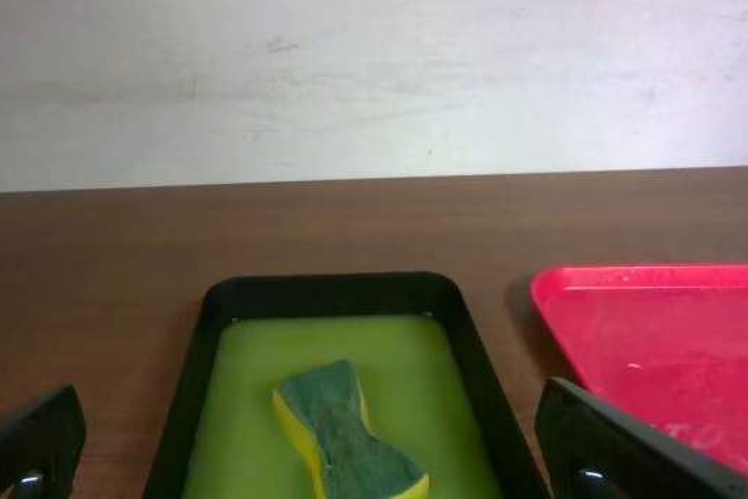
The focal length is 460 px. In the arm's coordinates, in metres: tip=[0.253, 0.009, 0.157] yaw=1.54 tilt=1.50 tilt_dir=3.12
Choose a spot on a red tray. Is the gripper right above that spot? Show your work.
Red tray: pixel (658, 327)
Where the gripper would land: below the picture
Offset right in the picture ≈ 0.262 m
Offset up in the picture ≈ 0.210 m
Picture right, in the arm's axes = (cos(yaw), sin(yaw)) = (cos(1.54), sin(1.54)) = (0.031, 1.000)
Picture up, in the arm's axes = (-sin(yaw), cos(yaw)) = (-1.000, 0.031)
Move = offset right × picture right + offset up × picture up = 0.262 × (0.031, 1.000) + 0.210 × (-1.000, 0.031) = (-0.202, 0.269) m
New position = tip + move = (0.253, 0.009) + (-0.202, 0.269) = (0.051, 0.278) m
Length of the move = √((-0.202)² + 0.269²) = 0.336 m
Lined up (within 0.02 m)? 0.336 ≥ 0.02, so no
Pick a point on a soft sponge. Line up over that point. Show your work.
Soft sponge: pixel (361, 469)
Where the gripper would land: below the picture
Offset right in the picture ≈ 0.020 m
Offset up in the picture ≈ 0.078 m
Picture right, in the arm's axes = (cos(yaw), sin(yaw)) = (cos(1.54), sin(1.54)) = (0.031, 1.000)
Picture up, in the arm's axes = (-sin(yaw), cos(yaw)) = (-1.000, 0.031)
Move = offset right × picture right + offset up × picture up = 0.020 × (0.031, 1.000) + 0.078 × (-1.000, 0.031) = (-0.077, 0.022) m
New position = tip + move = (0.253, 0.009) + (-0.077, 0.022) = (0.176, 0.031) m
Length of the move = √((-0.077)² + 0.022²) = 0.080 m
Lined up before the move (within 0.02 m)? 0.080 ≥ 0.02, so no
